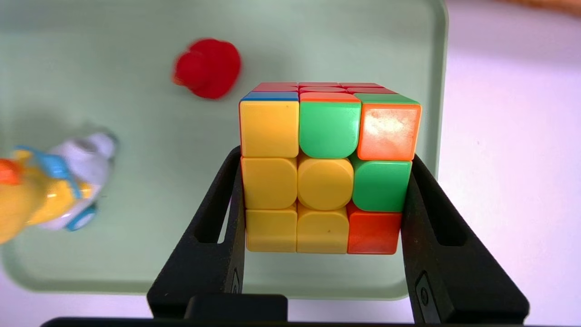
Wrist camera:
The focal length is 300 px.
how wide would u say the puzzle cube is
Approximately 20 mm

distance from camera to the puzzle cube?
Approximately 106 mm

